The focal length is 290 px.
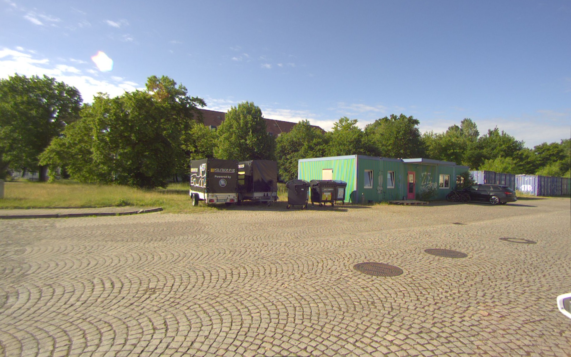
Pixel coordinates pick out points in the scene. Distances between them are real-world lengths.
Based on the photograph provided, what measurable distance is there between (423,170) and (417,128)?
39595 millimetres

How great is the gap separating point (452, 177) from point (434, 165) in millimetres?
3295

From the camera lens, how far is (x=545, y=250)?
6423 mm

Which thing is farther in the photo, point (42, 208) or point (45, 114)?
point (45, 114)

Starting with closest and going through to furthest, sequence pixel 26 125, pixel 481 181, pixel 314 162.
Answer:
pixel 314 162
pixel 481 181
pixel 26 125

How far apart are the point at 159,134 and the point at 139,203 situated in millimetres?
18284

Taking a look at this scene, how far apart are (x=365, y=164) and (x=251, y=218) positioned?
11.0m

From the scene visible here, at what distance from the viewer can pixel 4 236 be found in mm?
7054

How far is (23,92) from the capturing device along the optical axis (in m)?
51.0

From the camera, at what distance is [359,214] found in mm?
12440

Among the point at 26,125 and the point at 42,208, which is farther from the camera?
the point at 26,125

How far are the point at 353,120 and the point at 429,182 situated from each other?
57.3 metres

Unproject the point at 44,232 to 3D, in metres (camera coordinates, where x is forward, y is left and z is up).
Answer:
(7.74, 6.43, -1.32)

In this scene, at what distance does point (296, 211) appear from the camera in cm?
1267

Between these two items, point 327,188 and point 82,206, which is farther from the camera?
point 327,188

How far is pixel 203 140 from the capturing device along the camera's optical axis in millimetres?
49801

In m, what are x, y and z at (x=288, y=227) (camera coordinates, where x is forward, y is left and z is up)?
(8.97, -0.01, -1.38)

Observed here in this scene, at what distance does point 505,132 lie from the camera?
247ft

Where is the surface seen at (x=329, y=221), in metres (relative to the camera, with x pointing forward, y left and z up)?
(10.37, -1.50, -1.38)

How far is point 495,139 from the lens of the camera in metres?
76.5

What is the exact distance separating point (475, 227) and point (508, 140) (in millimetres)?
82437

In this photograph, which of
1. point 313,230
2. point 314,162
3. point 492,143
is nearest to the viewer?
point 313,230

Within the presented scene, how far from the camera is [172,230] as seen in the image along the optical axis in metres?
8.19
